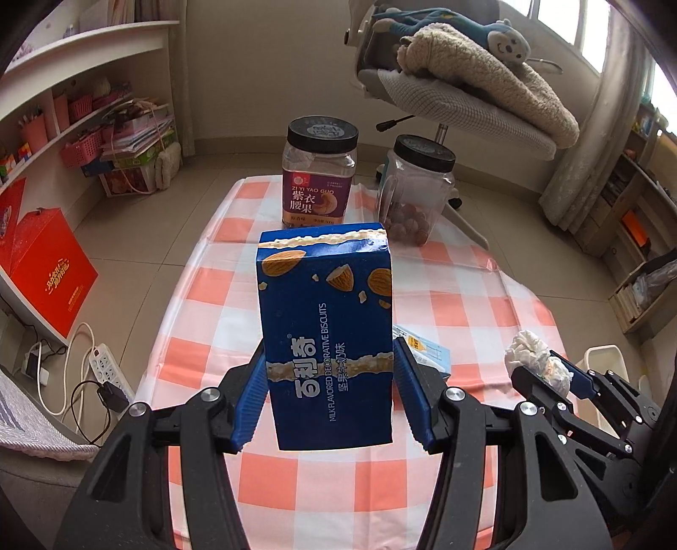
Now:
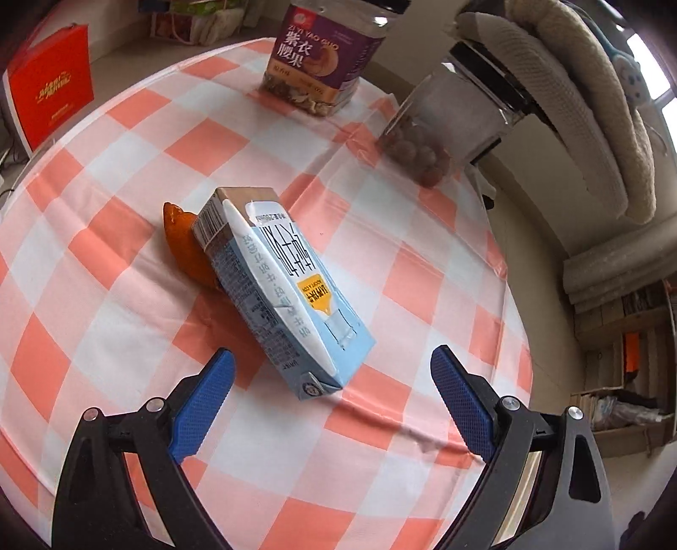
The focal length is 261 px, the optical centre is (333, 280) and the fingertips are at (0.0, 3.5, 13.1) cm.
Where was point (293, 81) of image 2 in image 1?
[309, 222]
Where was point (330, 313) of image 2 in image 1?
[426, 349]
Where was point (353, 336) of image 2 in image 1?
[440, 353]
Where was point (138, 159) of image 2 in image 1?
[251, 323]
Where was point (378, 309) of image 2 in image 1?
[439, 334]
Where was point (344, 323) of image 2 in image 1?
[433, 350]
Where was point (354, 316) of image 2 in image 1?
[434, 344]
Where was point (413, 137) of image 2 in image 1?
[398, 218]
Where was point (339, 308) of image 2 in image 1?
[427, 345]
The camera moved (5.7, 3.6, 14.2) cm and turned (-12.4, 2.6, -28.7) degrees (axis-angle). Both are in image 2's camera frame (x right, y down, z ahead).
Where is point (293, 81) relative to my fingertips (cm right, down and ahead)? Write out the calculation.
Match in image 1: (309, 222)
Lens distortion: too large to triangulate
Depth by eye ≈ 21.4 cm
Right of the camera ≈ -4.2 cm
Down from the camera ≈ -21.1 cm
From the fingertips = (right, down, depth) - fingertips = (-4.2, -21.1, 21.4) - (0.0, 3.5, 13.1) = (-4.2, -24.6, 8.3) cm
Between the fingers? no
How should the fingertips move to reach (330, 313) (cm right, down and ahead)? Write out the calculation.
Match in image 1: (426, 349)
Lens distortion: too large to triangulate
Depth by eye ≈ 13.6 cm
Right of the camera = (x - centre x) · depth / focal length = (330 - 333) · 13.6 / 261 = -0.2 cm
Down from the camera = (y - centre y) · depth / focal length = (313 - 280) · 13.6 / 261 = 1.7 cm
From the fingertips = (right, down, depth) - fingertips = (-0.2, 1.7, 13.6) - (0.0, 3.5, 13.1) = (-0.2, -1.8, 0.5) cm
Between the fingers? maybe
